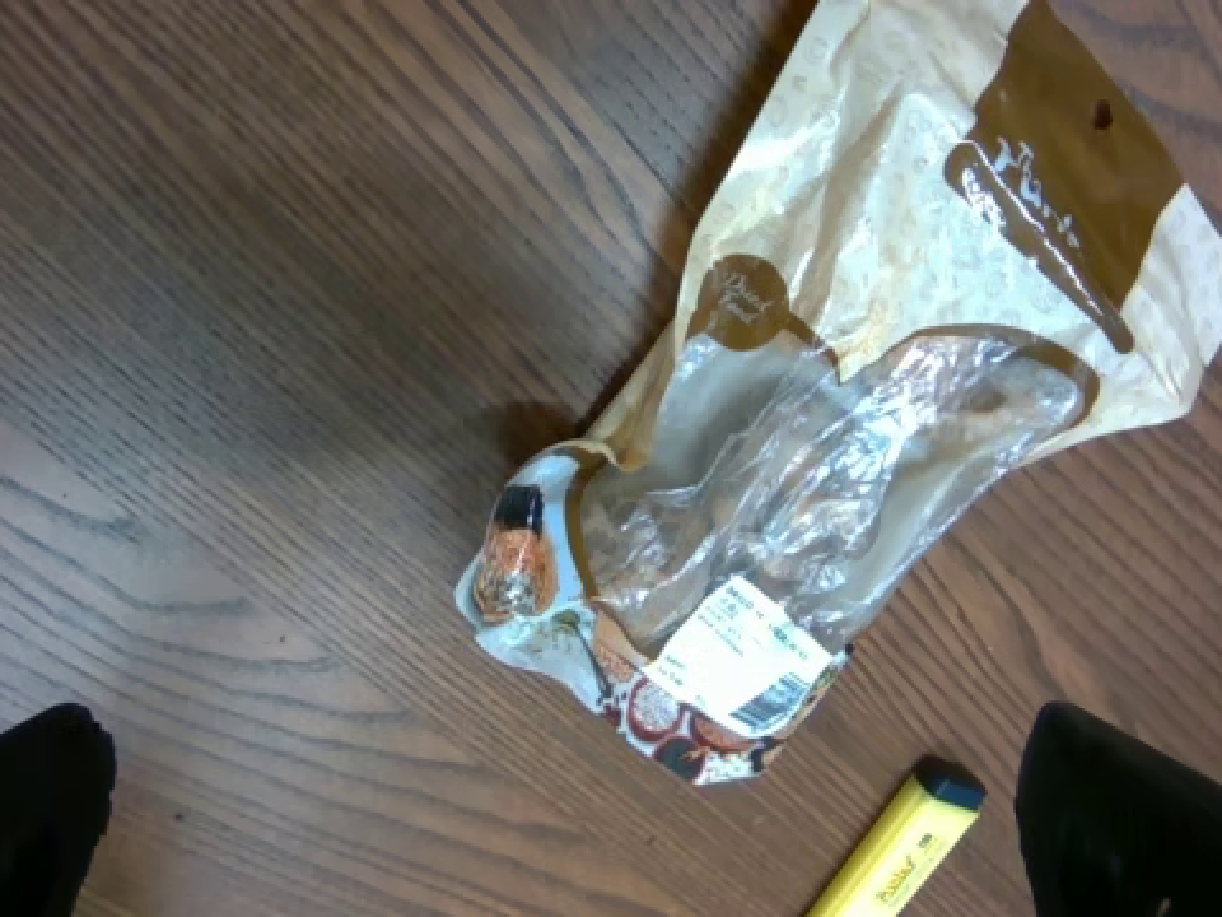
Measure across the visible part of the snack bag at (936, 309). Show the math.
Physical size ~ 21.9 cm
Endpoints: (646, 755), (1095, 65)
Size in the image = sqrt((1095 - 646)**2 + (755 - 65)**2) = 823 px
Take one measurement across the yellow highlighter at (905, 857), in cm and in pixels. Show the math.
Physical size ~ 2.6 cm
Endpoints: (869, 830), (928, 874)
Size in the image = sqrt((928 - 869)**2 + (874 - 830)**2) = 74 px
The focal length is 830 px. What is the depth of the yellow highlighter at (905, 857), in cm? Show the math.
Depth = focal length * physical size / size in the image = 830 * 2.6 / 74 = 29.2 cm
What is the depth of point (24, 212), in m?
0.195
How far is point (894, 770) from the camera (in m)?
0.288
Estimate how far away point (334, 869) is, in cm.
27.9
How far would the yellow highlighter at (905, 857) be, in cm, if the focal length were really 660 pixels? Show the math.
Depth = focal length * physical size / size in the image = 660 * 2.6 / 74 = 23.2 cm
